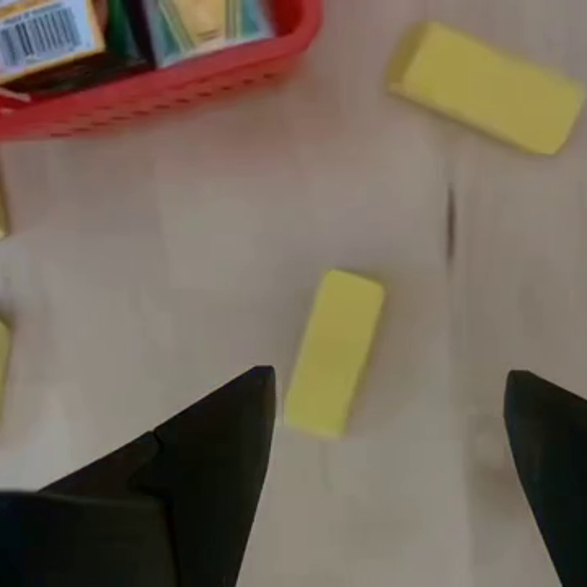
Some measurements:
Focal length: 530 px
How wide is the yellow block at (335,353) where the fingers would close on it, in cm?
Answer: 2.3 cm
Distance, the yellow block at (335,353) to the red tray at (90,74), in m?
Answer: 0.119 m
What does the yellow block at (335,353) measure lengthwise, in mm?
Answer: 57 mm
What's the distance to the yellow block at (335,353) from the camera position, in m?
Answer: 0.177 m
